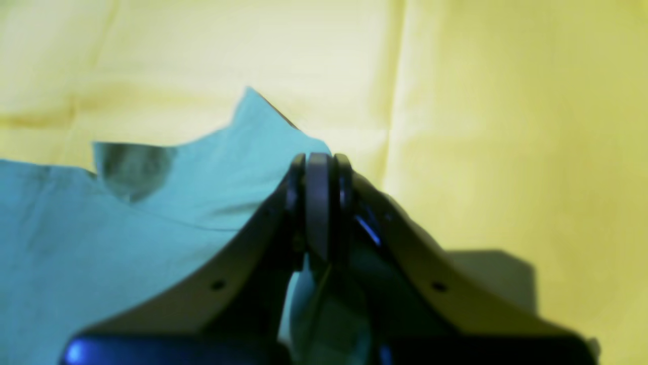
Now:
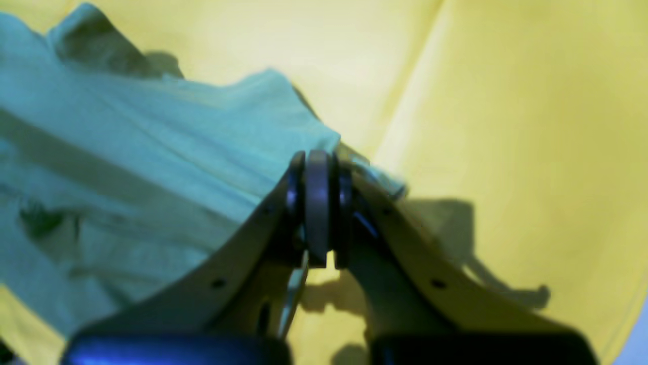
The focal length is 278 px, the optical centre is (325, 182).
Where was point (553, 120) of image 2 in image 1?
[539, 243]
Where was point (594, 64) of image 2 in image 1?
[554, 171]
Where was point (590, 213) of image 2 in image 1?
[638, 350]
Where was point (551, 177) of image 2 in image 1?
[568, 314]
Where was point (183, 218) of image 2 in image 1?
out of view
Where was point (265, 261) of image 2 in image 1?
on the gripper
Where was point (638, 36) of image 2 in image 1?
[587, 131]
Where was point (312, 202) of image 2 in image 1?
moved
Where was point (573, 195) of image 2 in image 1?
[606, 331]
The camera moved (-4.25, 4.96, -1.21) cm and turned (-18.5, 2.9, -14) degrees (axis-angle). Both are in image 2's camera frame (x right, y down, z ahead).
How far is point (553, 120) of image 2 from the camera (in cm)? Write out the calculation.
In image 1: (539, 243)
Lens distortion: small
Corrected for the turn = (539, 243) rotated by (18.5, -2.9, 14) degrees = (500, 197)
Shift in y = 197 - 120 = 77 px
Pixels from centre = 197 - 182 = 15 px
Depth = (focal length · move down - pixels from centre · move ahead) / shift = (278 · 4.96 - 15 · (-1.21)) / 77 = (1378.88 - (-18.15)) / 77 = 1397.03 / 77 = 18.1 cm
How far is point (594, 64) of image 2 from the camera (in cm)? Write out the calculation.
In image 1: (554, 171)
Lens distortion: small
Corrected for the turn = (554, 171) rotated by (18.5, -2.9, 14) degrees = (545, 136)
Shift in y = 136 - 64 = 72 px
Pixels from centre = 136 - 182 = -46 px
Depth = (focal length · move down - pixels from centre · move ahead) / shift = (278 · 4.96 - (-46) · (-1.21)) / 72 = (1378.88 - 55.66) / 72 = 1323.22 / 72 = 18.4 cm
